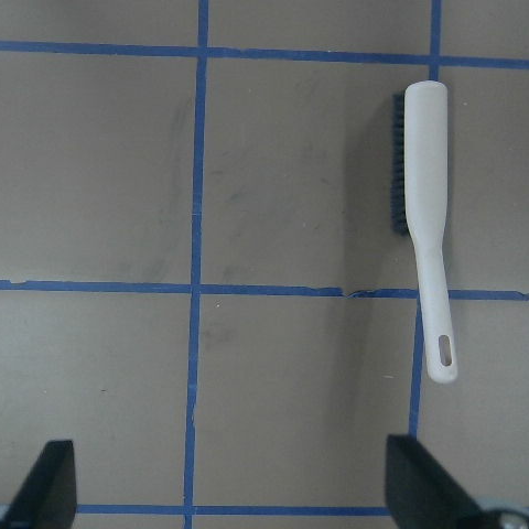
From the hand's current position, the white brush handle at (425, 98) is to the right.
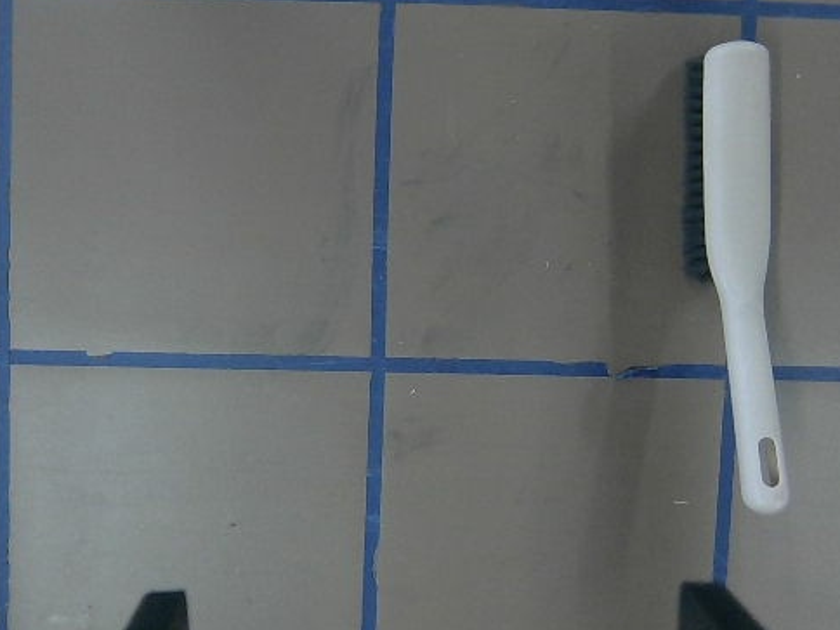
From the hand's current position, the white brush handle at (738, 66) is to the right.
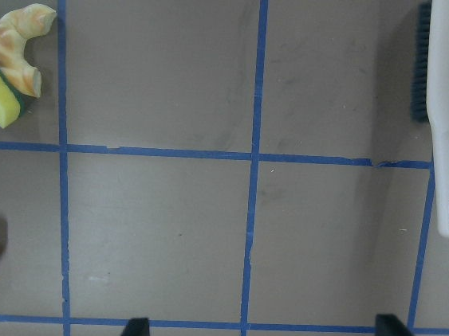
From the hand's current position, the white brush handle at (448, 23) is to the right.
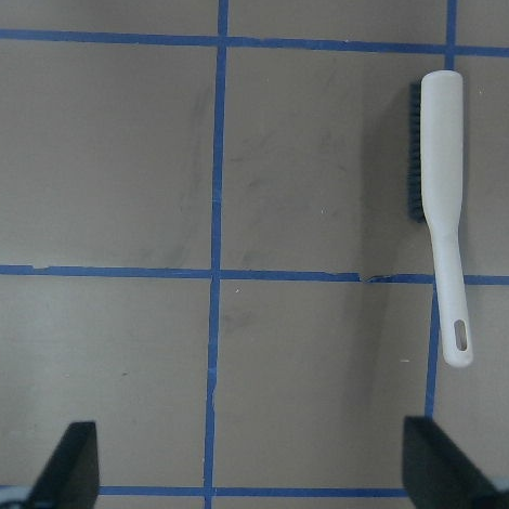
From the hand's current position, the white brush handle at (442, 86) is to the right.
